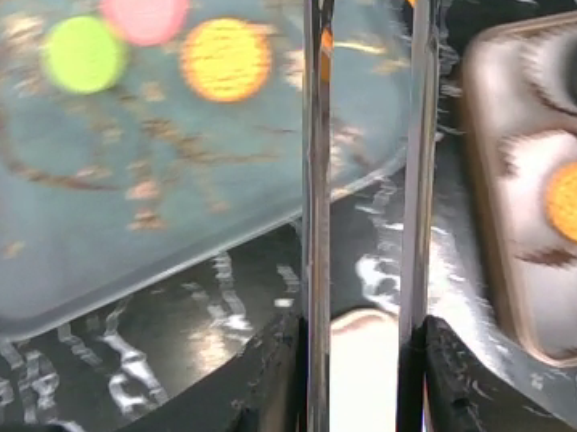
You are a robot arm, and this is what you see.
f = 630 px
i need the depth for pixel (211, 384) 0.098 meters.
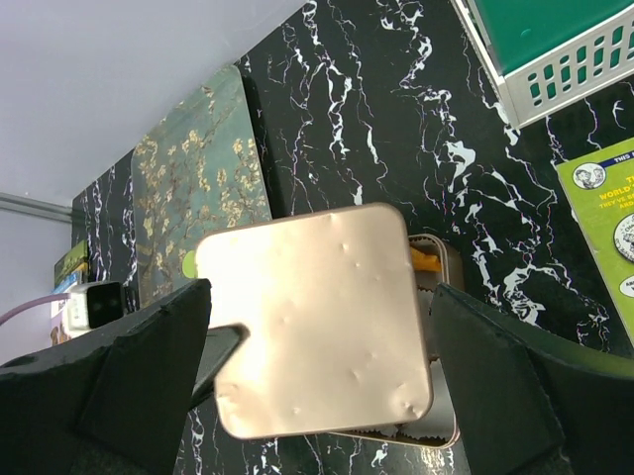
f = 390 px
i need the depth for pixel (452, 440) 0.325 meters.
